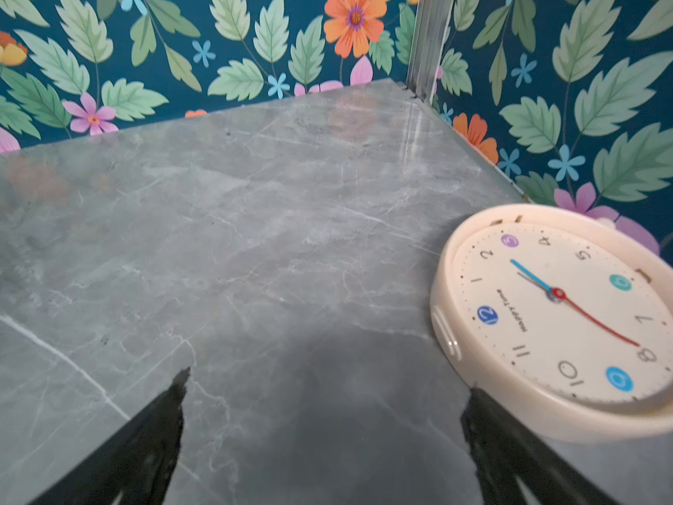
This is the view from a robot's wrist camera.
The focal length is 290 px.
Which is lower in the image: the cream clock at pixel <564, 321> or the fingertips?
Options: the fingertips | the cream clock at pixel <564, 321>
the fingertips
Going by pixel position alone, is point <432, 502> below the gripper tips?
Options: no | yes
yes
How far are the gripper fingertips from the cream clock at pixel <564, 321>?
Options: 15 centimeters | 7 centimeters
15 centimeters
